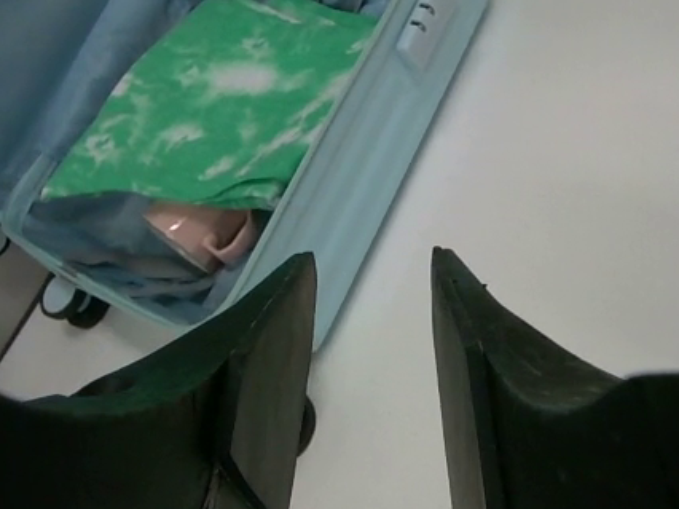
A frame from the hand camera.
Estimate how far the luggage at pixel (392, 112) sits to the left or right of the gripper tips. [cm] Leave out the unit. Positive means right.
0.5
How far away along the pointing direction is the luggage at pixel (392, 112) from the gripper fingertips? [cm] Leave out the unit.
27.2
